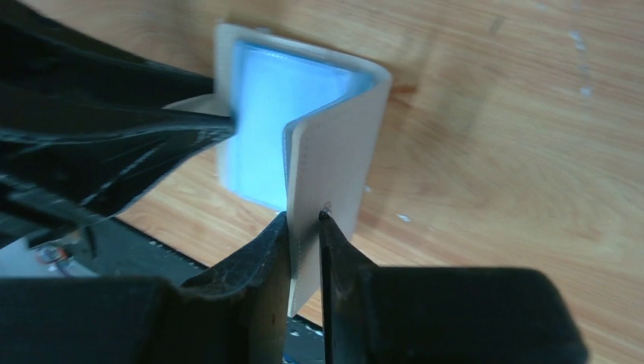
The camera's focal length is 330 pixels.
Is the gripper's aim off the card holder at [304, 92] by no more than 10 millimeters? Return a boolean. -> False
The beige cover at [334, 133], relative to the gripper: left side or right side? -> Right
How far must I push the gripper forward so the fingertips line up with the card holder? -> 56 millimeters
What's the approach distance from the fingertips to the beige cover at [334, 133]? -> 10 millimeters
